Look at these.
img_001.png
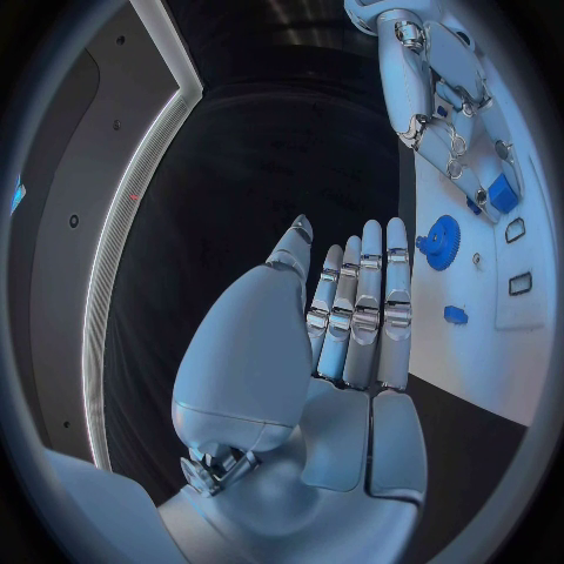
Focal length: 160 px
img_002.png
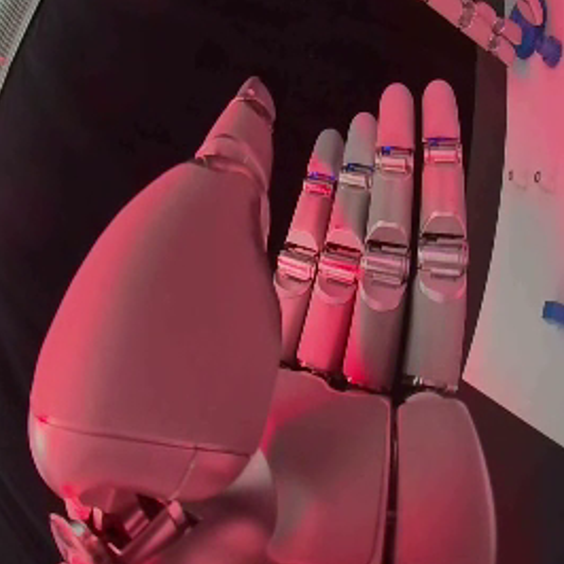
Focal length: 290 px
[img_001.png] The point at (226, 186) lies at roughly 695 mm from the camera.
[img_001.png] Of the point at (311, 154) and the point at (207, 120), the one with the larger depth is the point at (207, 120).
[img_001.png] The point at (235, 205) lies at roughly 662 mm from the camera.
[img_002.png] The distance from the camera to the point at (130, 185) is 608 mm.
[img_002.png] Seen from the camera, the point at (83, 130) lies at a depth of 624 mm.
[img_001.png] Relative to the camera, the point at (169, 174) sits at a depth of 836 mm.
